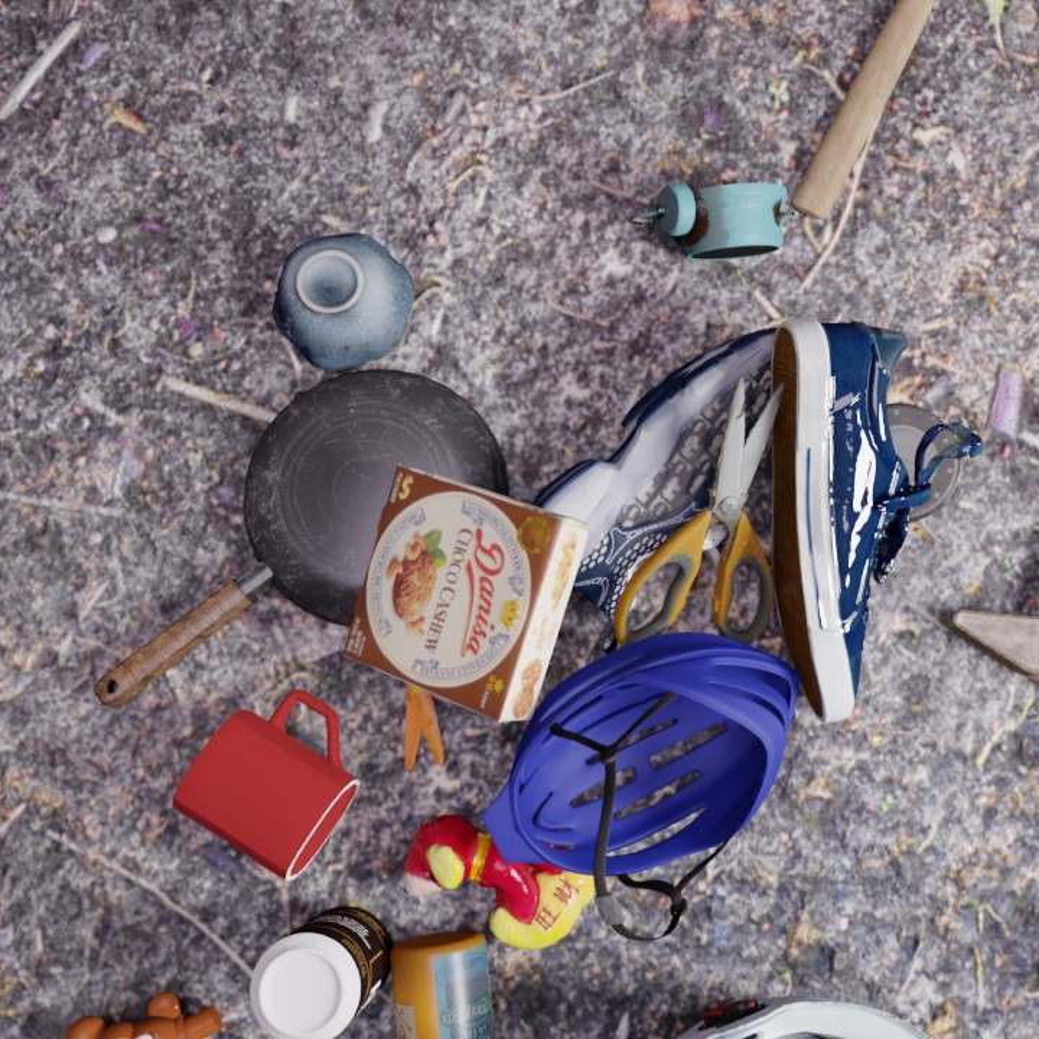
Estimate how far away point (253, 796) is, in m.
0.914
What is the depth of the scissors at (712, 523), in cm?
93.9
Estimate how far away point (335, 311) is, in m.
0.981
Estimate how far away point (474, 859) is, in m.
0.927
